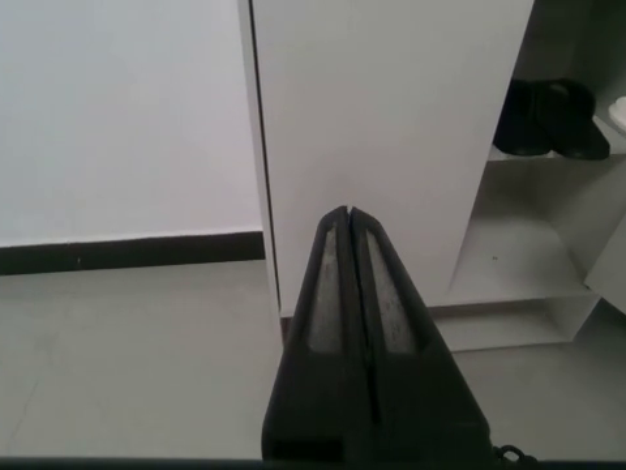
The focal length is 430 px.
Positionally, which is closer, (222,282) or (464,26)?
(464,26)

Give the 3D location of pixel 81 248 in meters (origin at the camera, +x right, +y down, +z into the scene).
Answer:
(-0.471, 0.028, 0.864)

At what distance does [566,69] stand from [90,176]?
0.85 metres

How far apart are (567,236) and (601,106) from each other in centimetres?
22.2

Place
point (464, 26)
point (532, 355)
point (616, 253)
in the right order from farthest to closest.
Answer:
point (532, 355), point (616, 253), point (464, 26)

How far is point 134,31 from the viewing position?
0.63 meters

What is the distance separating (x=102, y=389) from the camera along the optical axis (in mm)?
716

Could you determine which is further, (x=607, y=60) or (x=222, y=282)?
(x=222, y=282)

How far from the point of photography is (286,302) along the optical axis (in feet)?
1.97

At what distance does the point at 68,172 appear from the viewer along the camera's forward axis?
763 mm

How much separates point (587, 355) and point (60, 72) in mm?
1010

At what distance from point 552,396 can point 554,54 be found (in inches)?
22.47

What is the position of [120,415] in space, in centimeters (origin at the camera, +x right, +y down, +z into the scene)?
(-31.3, 29.4, 68.7)

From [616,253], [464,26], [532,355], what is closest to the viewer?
[464,26]

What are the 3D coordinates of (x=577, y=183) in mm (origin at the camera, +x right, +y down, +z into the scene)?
(441, -86, 710)

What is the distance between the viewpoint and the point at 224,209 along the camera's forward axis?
0.84 meters

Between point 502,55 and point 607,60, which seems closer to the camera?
point 502,55

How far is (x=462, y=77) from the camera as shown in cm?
42.2

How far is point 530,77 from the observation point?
0.72 meters

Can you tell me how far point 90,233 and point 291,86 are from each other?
0.63m

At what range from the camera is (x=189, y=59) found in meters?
0.66

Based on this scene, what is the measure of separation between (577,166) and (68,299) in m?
0.97

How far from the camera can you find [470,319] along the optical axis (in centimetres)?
78.2
